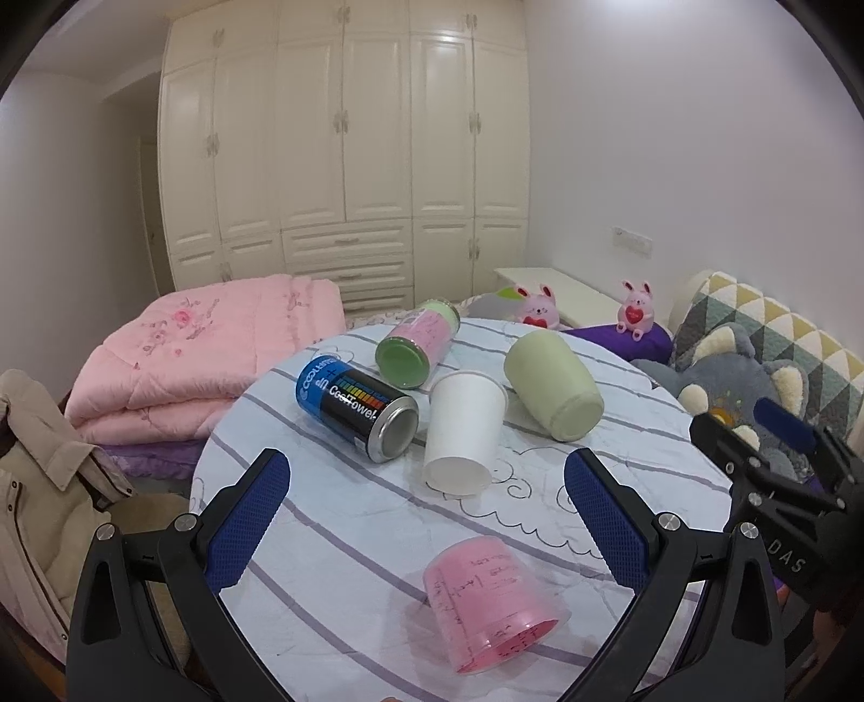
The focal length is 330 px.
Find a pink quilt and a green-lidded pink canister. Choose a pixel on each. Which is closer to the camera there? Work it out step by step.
Pink quilt: pixel (163, 378), depth ≈ 65.1 cm
Green-lidded pink canister: pixel (415, 347), depth ≈ 35.0 cm
Depths: 35.0 < 65.1
Answer: green-lidded pink canister
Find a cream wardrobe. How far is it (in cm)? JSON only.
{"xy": [352, 142], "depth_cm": 156.6}
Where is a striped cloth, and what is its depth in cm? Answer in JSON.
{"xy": [328, 600], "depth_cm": 16.3}
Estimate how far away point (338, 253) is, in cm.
186.0
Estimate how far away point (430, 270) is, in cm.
204.1
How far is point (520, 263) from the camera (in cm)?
214.2
